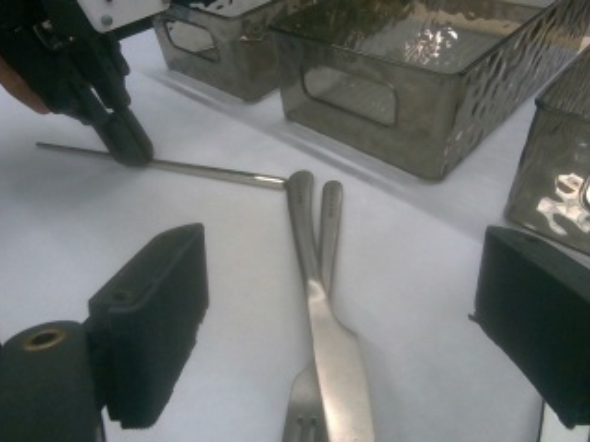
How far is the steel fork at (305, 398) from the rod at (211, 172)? approx. 18.4 cm
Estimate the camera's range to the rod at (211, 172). approx. 30.1 cm
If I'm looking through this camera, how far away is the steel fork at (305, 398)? approx. 17.1 cm
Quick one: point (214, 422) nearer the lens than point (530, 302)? no
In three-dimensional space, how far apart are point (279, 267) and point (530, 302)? approx. 16.0 cm
